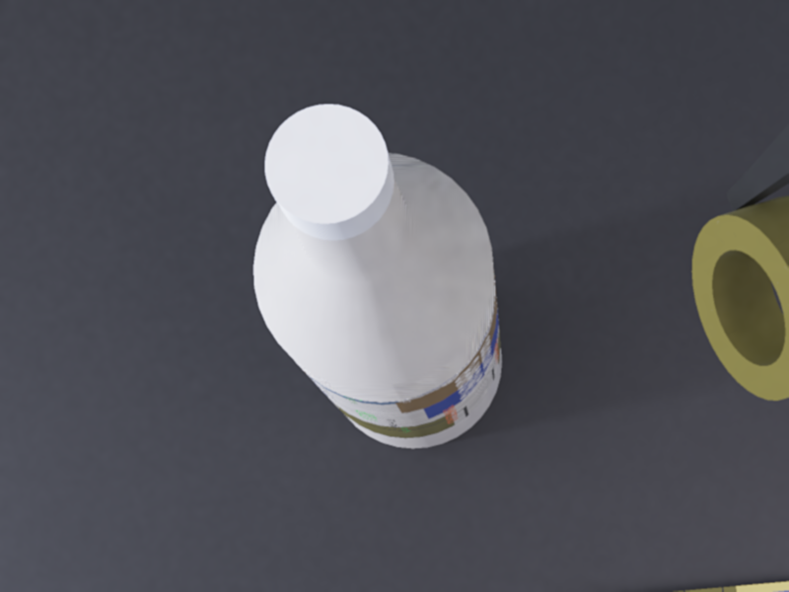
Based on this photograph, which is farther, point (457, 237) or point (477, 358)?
point (477, 358)

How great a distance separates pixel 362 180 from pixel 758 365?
0.120 meters

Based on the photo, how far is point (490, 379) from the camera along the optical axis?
60.3 centimetres

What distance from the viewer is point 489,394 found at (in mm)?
631

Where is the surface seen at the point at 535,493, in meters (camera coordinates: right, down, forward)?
(0.060, 0.084, 0.647)

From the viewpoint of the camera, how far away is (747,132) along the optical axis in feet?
2.200

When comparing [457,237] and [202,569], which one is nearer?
[457,237]

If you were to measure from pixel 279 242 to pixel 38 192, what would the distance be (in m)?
0.272

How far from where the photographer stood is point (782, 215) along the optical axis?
390mm

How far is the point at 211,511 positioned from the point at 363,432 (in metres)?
0.074

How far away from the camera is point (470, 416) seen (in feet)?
2.057

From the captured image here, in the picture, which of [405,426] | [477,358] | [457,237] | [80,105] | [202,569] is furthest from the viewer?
[80,105]

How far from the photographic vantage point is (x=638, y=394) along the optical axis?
0.652 m

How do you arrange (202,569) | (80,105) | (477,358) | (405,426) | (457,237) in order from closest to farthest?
(457,237) → (477,358) → (405,426) → (202,569) → (80,105)

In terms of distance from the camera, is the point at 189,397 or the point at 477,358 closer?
the point at 477,358

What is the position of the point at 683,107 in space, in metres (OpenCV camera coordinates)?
(0.128, -0.084, 0.675)

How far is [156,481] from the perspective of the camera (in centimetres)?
66.1

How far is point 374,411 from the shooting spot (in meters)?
0.537

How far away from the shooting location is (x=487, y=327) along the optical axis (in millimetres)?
506

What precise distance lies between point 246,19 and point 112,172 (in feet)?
0.306

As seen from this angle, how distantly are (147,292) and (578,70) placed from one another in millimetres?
217

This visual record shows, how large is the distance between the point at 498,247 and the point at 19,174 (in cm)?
22.1

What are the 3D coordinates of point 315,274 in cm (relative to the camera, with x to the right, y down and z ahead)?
(-2.3, -0.6, 43.2)
